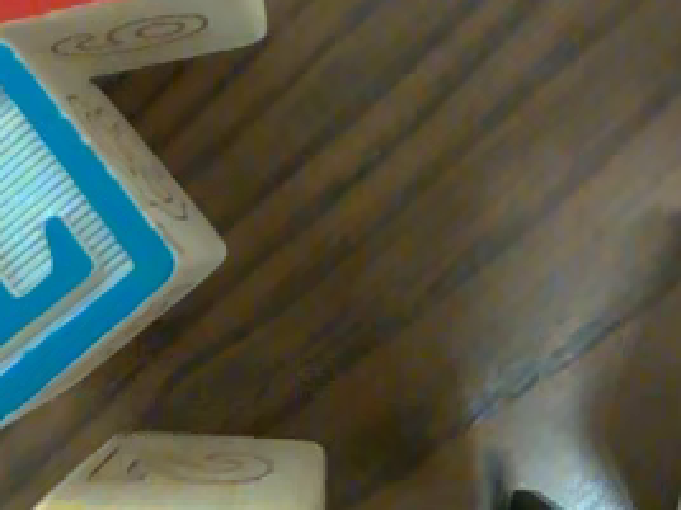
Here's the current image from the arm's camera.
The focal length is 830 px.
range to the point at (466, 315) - 10.5cm.
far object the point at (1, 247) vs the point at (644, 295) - The point at (644, 295).
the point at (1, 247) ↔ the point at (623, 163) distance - 7.2cm.
